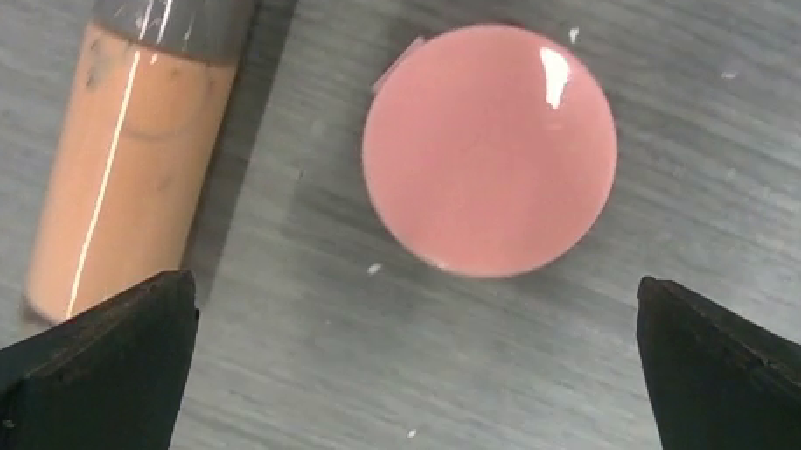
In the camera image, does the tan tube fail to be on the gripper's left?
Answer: no
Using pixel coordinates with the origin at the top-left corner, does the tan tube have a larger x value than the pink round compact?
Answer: no
